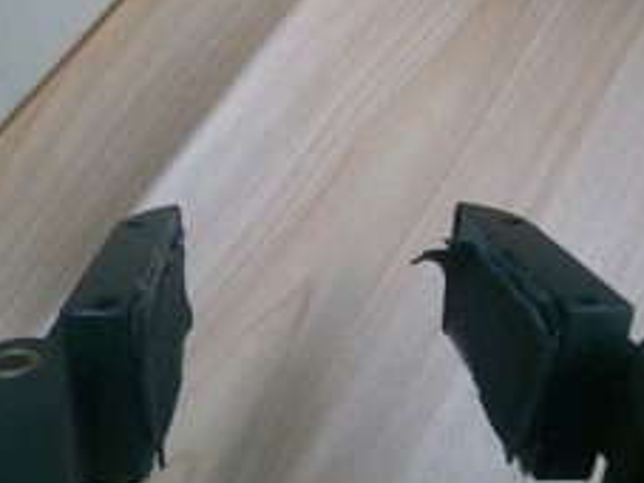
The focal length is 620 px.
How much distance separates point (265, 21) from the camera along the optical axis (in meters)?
0.183

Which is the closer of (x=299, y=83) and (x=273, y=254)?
(x=273, y=254)

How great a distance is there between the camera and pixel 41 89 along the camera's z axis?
16.3cm

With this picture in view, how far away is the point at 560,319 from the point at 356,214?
0.294 feet

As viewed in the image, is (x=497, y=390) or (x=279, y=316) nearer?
(x=497, y=390)

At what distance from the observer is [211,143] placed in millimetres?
165

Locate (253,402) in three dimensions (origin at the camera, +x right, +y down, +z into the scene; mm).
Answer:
(-16, 38, 142)

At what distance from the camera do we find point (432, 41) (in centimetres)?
18.9

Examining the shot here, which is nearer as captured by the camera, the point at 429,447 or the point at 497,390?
the point at 497,390

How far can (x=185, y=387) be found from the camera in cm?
14.0

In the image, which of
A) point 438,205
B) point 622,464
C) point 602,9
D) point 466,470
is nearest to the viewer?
point 622,464

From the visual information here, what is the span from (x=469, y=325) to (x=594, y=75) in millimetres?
124

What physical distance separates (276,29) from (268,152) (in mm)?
41

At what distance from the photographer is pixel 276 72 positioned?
0.177 metres

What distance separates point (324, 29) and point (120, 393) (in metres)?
0.139

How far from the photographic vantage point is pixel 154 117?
6.52 inches

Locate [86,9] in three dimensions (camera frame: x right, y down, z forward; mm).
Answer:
(-63, -62, 161)

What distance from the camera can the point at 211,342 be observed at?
0.476ft

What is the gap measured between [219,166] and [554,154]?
0.094 meters

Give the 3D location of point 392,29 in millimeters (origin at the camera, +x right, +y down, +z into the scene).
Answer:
(21, -63, 189)

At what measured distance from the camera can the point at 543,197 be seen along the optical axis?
0.571 ft

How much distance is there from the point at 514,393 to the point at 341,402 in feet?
0.211

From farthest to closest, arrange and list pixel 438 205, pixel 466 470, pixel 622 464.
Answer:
pixel 438 205 → pixel 466 470 → pixel 622 464
